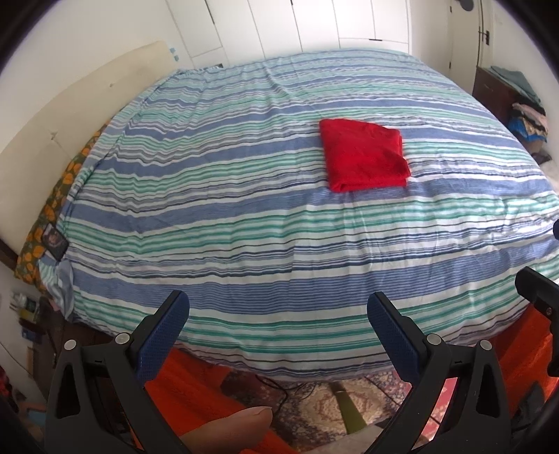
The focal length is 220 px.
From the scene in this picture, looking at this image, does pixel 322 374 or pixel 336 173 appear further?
pixel 336 173

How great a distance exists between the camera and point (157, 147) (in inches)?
26.11

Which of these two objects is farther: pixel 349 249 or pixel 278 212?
pixel 278 212

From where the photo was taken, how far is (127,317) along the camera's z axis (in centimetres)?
32.7

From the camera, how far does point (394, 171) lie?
364 millimetres

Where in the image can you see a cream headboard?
(52, 140)

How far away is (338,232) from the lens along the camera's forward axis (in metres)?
0.346

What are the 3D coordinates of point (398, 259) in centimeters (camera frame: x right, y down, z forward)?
(18.7, 4.8, 29.3)

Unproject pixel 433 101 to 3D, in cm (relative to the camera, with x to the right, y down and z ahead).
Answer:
(57.7, -47.5, 52.9)

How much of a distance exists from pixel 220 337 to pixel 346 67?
1.213 m

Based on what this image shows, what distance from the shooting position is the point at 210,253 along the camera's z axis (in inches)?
15.10

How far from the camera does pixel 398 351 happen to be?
71 mm

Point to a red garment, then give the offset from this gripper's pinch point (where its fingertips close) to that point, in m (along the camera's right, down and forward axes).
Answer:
[365, 159], offset (0.175, -0.173, 0.255)

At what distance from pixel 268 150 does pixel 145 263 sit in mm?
402

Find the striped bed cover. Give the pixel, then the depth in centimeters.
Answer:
(245, 227), 39.4 centimeters

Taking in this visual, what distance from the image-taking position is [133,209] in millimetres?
516

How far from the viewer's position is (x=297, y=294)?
0.302m

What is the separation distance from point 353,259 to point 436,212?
197 mm

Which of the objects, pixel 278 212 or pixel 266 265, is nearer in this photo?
pixel 266 265

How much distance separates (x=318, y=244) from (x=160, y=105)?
3.408 ft
